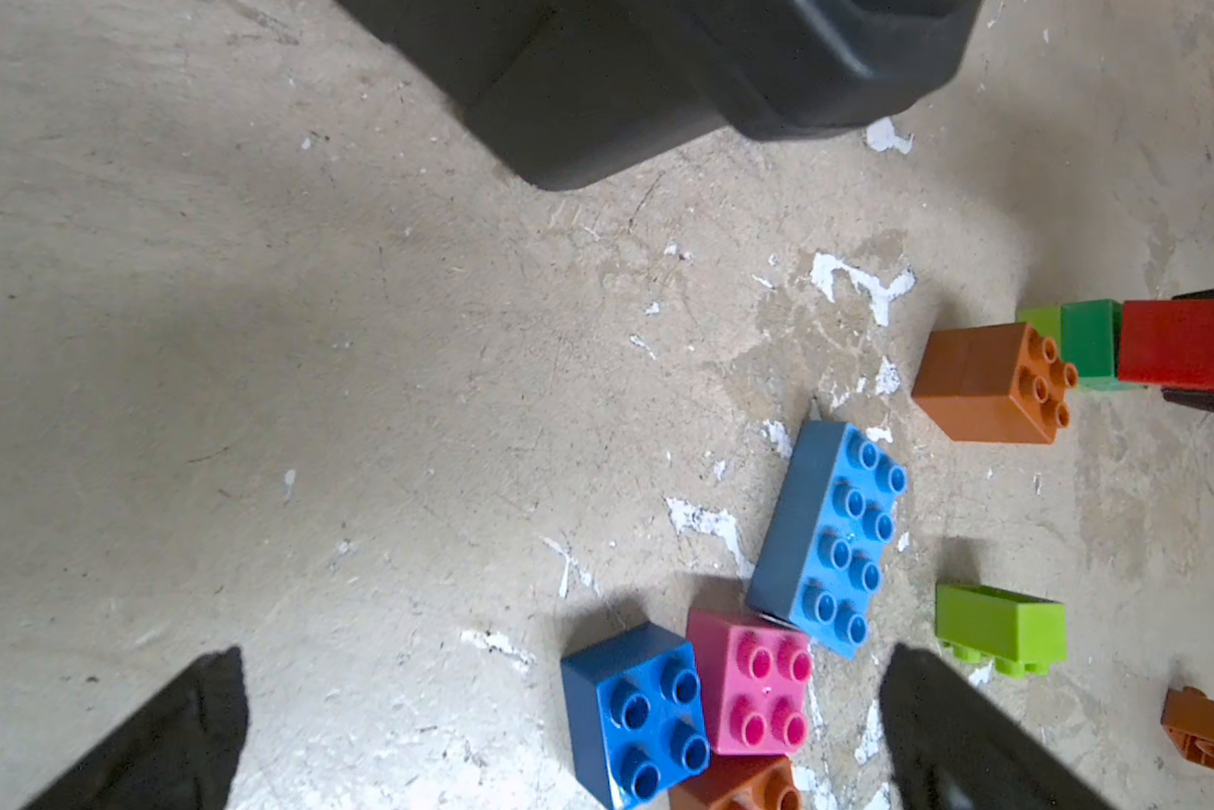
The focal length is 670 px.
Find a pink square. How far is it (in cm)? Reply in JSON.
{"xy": [751, 685], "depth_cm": 19.1}
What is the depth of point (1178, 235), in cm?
42.0
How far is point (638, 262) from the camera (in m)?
0.213
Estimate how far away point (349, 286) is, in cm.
16.8
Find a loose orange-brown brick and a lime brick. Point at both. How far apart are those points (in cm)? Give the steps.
Loose orange-brown brick: pixel (989, 379), depth ~ 24.9 cm
Lime brick: pixel (999, 628), depth ~ 24.3 cm
Difference across the image ~ 8.4 cm
Depth difference = 24.9 - 24.3 = 0.6 cm
Distance = sqrt(difference across the image**2 + depth difference**2) = sqrt(8.4**2 + 0.6**2) = 8.4 cm
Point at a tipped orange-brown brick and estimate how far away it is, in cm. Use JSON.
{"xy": [1210, 733], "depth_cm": 32.7}
